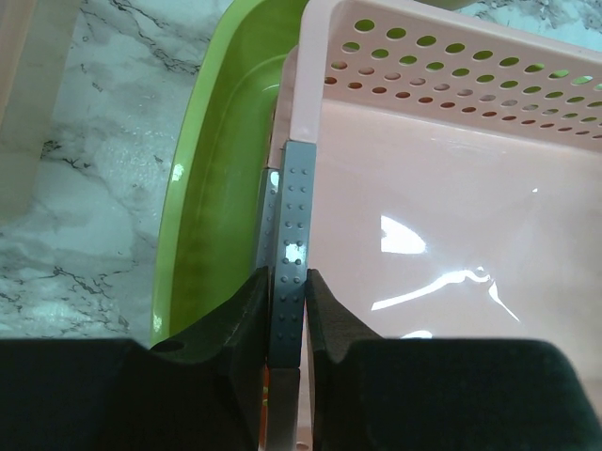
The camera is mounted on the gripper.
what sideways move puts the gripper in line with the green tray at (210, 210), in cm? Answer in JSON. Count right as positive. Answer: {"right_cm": -5.3}
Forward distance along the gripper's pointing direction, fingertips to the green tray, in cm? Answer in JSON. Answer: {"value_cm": 8.0}
